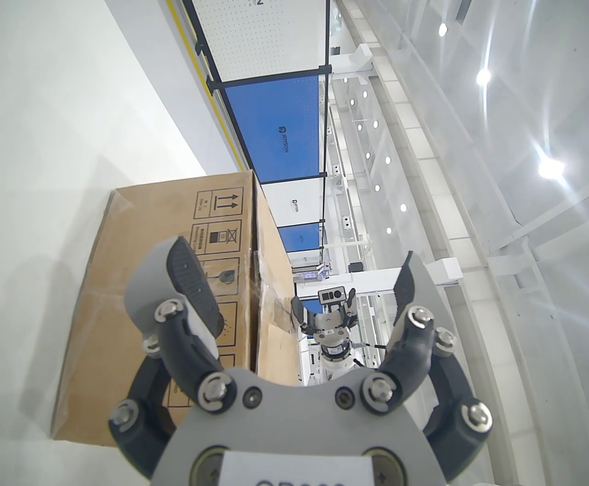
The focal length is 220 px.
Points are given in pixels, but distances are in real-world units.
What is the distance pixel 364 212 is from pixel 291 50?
6203mm

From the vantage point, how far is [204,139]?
6.160 feet

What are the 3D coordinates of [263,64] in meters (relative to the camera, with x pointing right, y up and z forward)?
(-0.327, 1.609, 1.917)

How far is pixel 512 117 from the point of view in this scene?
379.4 centimetres

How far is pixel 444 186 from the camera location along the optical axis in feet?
18.366

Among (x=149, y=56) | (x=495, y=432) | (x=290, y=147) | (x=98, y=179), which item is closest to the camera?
(x=98, y=179)

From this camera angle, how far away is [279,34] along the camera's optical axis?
172.3 centimetres

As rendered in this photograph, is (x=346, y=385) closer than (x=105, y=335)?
Yes

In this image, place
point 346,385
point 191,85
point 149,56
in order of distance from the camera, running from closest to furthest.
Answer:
point 346,385, point 149,56, point 191,85

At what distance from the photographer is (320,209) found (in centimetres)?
384.7

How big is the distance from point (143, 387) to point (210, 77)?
8.651 ft

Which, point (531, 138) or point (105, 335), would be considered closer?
point (105, 335)

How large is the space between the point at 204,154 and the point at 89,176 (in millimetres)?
1904

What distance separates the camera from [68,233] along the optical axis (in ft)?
0.614

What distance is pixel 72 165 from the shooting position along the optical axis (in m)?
0.194

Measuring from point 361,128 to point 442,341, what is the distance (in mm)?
9390

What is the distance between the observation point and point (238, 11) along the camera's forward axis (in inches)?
61.52

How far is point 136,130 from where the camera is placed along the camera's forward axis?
283 millimetres

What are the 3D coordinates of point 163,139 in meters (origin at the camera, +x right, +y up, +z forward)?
(-0.217, 0.165, 0.339)

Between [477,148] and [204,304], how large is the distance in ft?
21.664

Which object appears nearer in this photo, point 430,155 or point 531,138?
point 531,138

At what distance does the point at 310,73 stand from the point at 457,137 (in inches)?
201.05

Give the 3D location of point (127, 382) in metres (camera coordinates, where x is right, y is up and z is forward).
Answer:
(-0.133, -0.108, 0.161)
